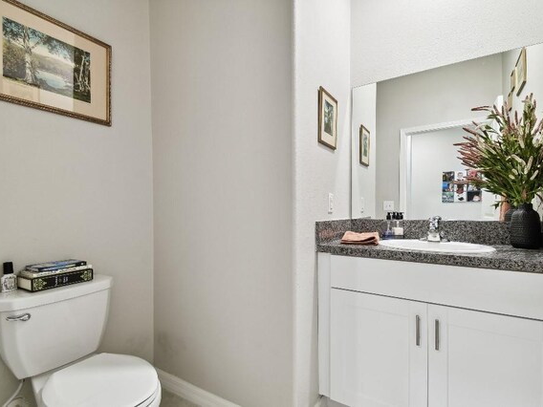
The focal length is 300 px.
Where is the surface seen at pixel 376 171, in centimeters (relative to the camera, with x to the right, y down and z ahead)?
(68, -21, 188)

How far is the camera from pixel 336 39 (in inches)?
69.1

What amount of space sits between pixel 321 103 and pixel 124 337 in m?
1.74

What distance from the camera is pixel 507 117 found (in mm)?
1447

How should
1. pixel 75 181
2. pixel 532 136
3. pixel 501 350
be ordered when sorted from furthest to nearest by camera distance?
pixel 75 181, pixel 532 136, pixel 501 350

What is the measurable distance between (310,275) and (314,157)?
59 centimetres

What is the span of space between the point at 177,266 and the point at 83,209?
0.58m

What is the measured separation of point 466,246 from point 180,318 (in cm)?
163

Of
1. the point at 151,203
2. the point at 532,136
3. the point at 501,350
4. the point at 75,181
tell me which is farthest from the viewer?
the point at 151,203

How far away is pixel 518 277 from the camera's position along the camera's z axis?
1.04 meters

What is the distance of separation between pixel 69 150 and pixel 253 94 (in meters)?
0.97

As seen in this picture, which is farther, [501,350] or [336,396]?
[336,396]

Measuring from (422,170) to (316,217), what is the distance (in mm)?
755

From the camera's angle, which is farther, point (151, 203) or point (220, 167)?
point (151, 203)

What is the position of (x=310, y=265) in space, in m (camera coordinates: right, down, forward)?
(0.19, 0.31, 1.46)

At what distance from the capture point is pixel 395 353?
1.29 m

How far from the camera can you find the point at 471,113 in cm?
158

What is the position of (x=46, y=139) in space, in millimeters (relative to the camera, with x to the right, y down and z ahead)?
(-1067, -307, 1465)

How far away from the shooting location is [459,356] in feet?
3.77

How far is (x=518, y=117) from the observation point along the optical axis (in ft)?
4.70

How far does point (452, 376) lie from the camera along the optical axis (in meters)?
1.16

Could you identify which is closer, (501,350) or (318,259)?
(501,350)

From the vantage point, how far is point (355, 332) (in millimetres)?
1394
